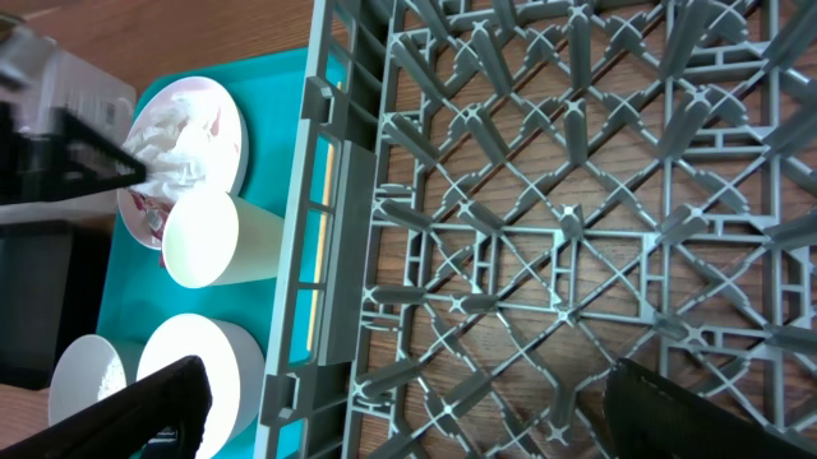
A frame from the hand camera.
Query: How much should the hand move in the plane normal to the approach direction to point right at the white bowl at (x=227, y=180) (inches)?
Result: Go 7 in to the left and 2 in down.
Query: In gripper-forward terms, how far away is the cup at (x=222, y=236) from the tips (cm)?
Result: 20 cm in the pointing direction.
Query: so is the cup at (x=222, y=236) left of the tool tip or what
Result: yes
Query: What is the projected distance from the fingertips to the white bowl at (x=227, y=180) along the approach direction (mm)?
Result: About 325 mm along the axis.
